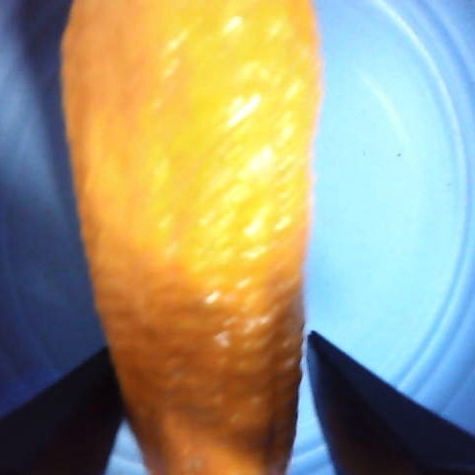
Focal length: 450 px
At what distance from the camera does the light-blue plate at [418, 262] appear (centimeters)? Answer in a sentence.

That's 17.0 centimetres.

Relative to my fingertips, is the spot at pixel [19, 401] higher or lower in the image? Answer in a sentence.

The spot at pixel [19, 401] is lower in the image.

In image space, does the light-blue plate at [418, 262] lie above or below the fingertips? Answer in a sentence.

In the picture, the light-blue plate at [418, 262] is above the fingertips.

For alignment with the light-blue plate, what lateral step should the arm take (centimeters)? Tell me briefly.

Around 7.4 centimetres right.

